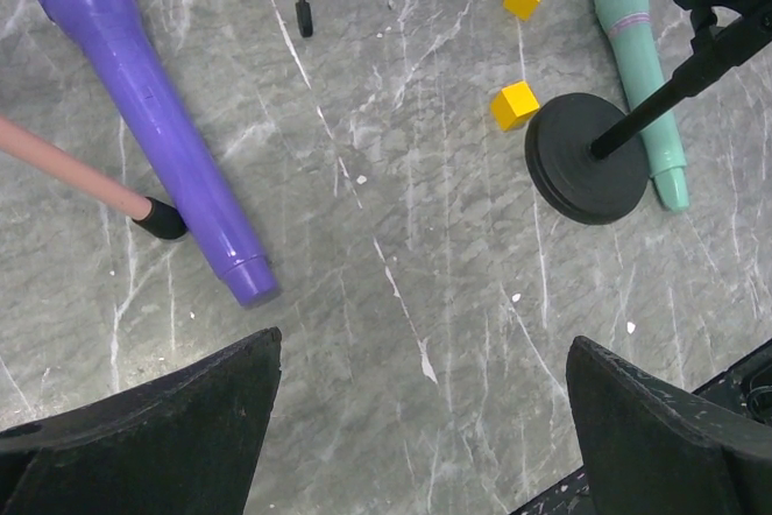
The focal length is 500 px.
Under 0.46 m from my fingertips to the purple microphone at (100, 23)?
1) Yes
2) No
1)
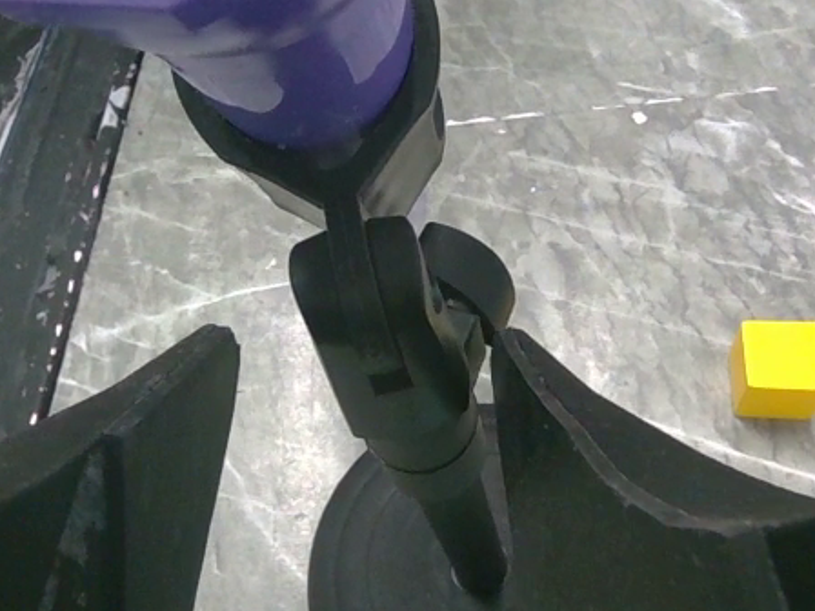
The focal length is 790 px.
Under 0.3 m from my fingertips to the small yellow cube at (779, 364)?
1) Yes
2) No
1)
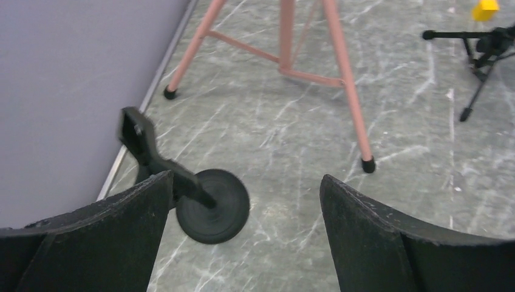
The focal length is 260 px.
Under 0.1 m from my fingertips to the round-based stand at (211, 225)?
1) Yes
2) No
2)
